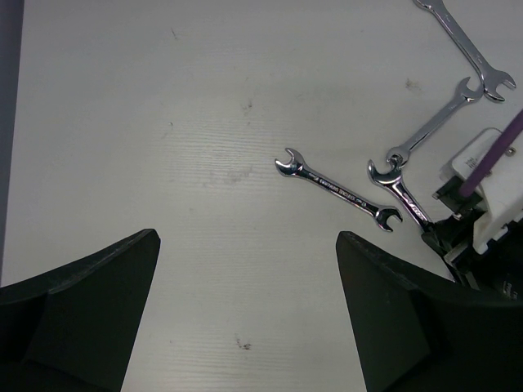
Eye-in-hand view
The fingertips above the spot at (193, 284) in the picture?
Yes

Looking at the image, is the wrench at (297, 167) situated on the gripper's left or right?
Right!

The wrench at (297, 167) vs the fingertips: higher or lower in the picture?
Higher

